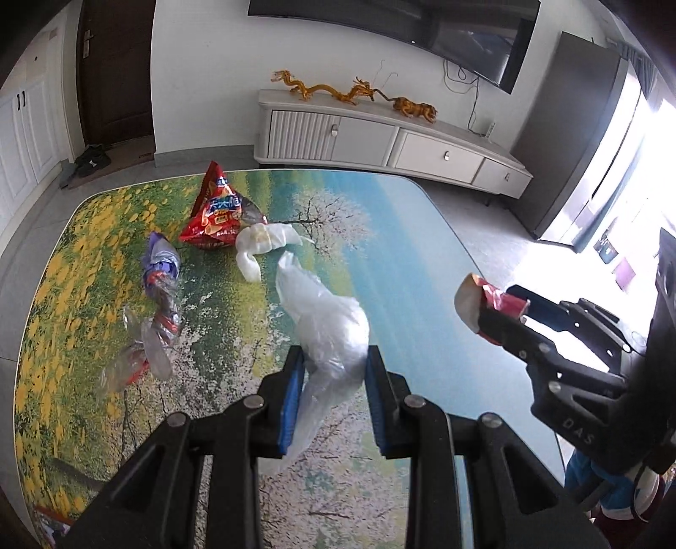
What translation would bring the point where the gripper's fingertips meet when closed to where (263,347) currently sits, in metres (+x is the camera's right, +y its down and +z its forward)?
(-0.056, 0.015, 0.065)

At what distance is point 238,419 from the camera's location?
2.68 inches

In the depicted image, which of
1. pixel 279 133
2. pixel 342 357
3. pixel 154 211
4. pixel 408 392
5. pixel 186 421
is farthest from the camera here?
pixel 279 133

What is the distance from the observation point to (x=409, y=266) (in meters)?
0.28

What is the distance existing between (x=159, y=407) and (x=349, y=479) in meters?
0.15

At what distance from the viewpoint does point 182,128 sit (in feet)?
3.32

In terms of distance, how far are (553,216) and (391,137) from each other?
130.0 cm

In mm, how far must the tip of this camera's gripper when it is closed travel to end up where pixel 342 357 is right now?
21

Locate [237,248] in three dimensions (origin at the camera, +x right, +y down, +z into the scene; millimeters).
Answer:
(-90, -33, 227)

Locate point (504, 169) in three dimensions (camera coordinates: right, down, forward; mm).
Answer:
(1091, -743, 1287)

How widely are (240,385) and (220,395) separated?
17 mm

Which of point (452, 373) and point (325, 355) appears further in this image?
point (452, 373)

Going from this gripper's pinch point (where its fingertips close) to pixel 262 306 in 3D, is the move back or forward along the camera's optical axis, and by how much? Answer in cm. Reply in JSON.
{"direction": "forward", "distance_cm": 8.7}

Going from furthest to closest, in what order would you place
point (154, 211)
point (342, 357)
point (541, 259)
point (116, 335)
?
point (541, 259) > point (154, 211) > point (116, 335) > point (342, 357)

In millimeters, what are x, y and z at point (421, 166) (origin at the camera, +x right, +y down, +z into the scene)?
(466, -629, 1230)

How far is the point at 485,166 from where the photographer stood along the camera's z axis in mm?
1262

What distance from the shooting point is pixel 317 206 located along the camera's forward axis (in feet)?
1.04

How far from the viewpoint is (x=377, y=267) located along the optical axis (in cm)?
27.2

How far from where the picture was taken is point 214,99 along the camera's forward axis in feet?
3.09

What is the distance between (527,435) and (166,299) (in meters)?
0.36

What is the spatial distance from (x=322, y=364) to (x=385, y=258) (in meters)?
0.19

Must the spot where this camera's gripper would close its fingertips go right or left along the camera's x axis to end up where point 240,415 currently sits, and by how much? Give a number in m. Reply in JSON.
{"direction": "left", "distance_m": 0.029}

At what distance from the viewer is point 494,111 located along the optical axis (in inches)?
48.24

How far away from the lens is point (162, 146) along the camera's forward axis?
105.2 centimetres

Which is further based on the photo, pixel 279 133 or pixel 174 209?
pixel 279 133

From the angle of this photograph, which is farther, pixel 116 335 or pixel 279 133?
pixel 279 133

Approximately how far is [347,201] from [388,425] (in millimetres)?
310
